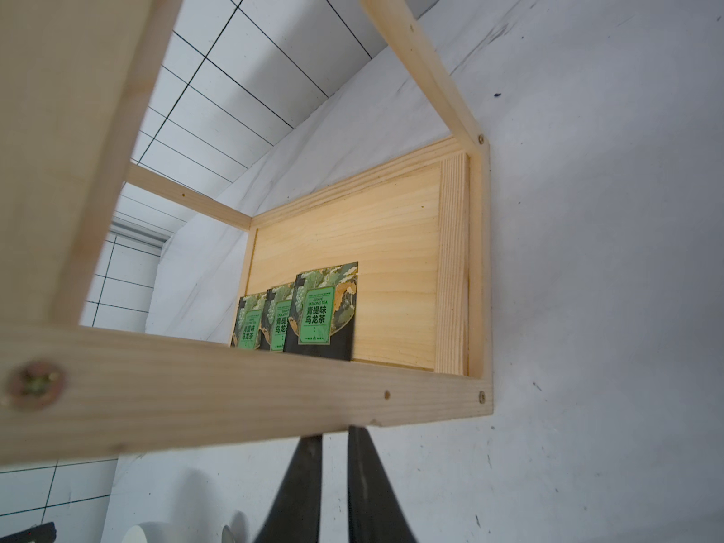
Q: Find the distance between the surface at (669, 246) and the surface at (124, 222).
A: 35.3 inches
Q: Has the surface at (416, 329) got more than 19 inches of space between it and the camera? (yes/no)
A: no
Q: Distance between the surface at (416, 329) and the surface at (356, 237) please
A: 4.1 inches
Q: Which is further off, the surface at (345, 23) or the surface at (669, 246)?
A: the surface at (345, 23)
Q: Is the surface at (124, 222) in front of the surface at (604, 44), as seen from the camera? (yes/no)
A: no
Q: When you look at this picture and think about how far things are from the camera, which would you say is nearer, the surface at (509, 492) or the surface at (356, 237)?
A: the surface at (509, 492)
